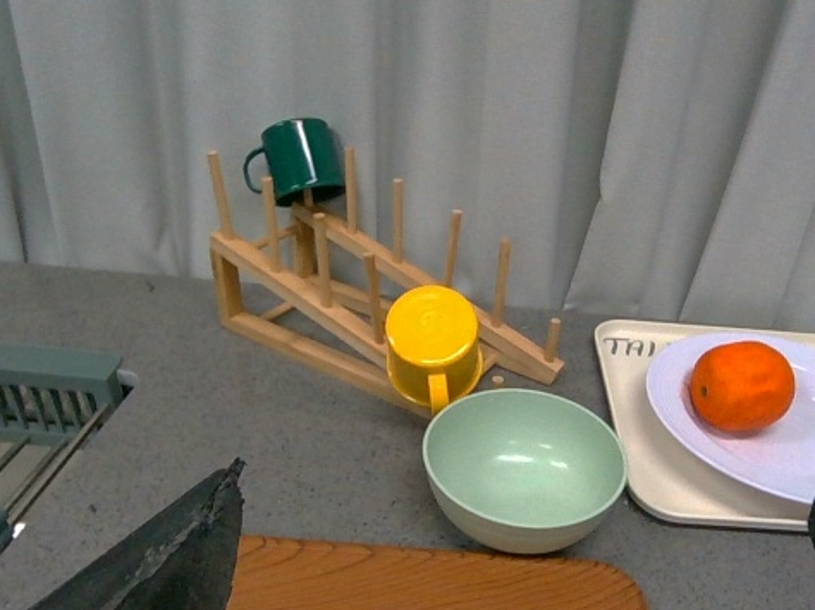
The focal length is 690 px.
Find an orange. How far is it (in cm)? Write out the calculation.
Location: (741, 378)
Edges: (742, 341), (742, 432)
Span in pixels = 432 - 341 = 91 px
Actual span ≈ 7.4 cm
Distance = focal length * actual span / span in pixels = 690 * 7.4 / 91 = 56.1 cm
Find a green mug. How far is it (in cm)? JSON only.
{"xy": [298, 146], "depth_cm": 65.7}
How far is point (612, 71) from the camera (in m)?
0.62
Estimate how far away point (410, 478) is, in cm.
52.1
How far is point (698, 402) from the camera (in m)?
0.57
